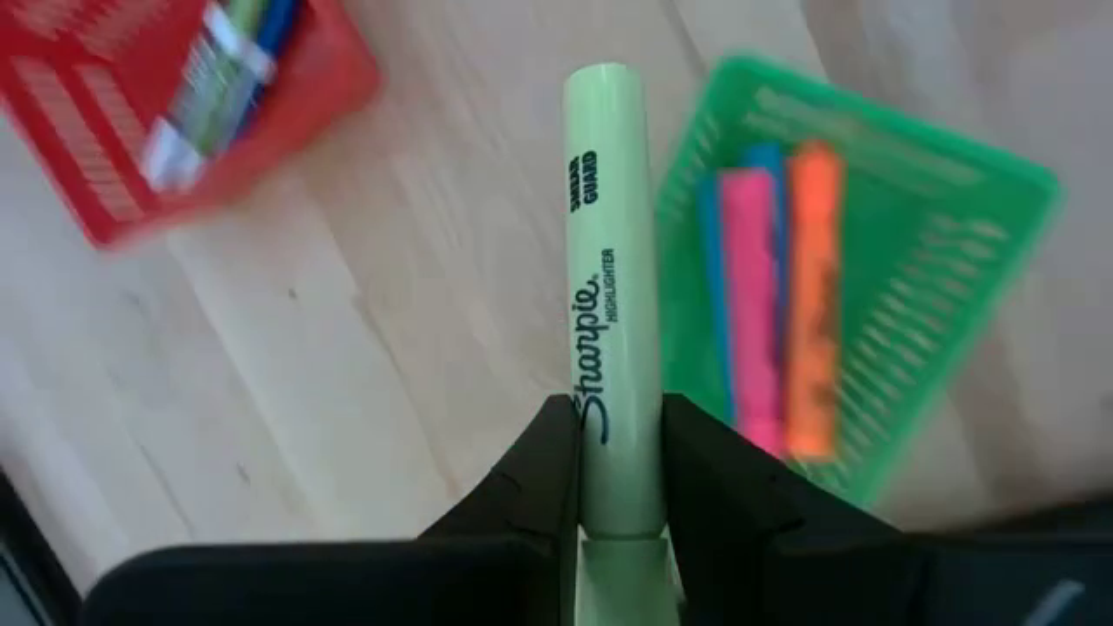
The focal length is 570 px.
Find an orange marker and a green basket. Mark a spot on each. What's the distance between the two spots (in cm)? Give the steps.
Orange marker: at (818, 173), depth ≈ 20.3 cm
Green basket: at (948, 211), depth ≈ 21.6 cm
Gap in the image plane ≈ 5.8 cm
Depth gap = 21.6 - 20.3 = 1.3 cm
Straight-line distance = √(gap in the image plane² + depth gap²) = √(5.8² + 1.3²) = 5.9 cm
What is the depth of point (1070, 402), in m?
0.224
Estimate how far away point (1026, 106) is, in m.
0.203
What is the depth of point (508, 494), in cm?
6.8
